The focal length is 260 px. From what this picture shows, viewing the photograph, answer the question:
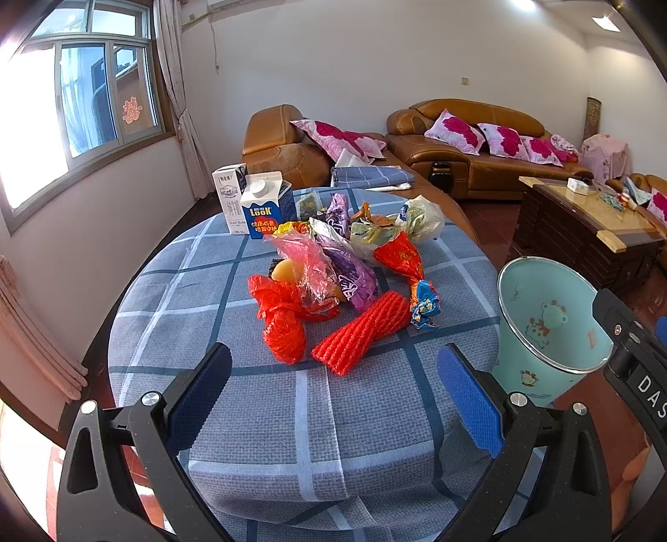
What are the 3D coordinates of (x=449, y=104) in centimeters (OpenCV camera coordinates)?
(111.9, -164.0, 191.1)

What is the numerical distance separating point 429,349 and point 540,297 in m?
0.314

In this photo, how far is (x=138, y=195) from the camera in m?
1.414

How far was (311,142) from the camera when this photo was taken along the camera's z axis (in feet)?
4.573

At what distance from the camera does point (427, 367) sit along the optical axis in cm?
20.7

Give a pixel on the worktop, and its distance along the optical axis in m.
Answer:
(259, 417), 0.187 m

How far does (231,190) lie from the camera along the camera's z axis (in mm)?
411

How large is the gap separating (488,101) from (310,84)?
1999 millimetres

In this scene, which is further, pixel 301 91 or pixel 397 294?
pixel 301 91

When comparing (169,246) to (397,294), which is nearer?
(397,294)

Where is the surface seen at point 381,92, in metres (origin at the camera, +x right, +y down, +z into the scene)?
(0.473, -1.806, 2.063)

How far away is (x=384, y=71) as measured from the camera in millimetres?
1921

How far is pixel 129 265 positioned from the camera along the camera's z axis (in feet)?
4.404

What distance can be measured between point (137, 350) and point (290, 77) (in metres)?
2.608

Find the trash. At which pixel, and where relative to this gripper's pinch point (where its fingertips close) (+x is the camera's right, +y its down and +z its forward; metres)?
(334, 284), offset (0.000, -0.025, 0.129)

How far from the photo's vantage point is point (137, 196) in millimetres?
1408

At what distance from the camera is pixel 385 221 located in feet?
1.054

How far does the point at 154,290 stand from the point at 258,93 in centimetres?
246.6

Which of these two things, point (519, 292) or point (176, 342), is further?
point (519, 292)
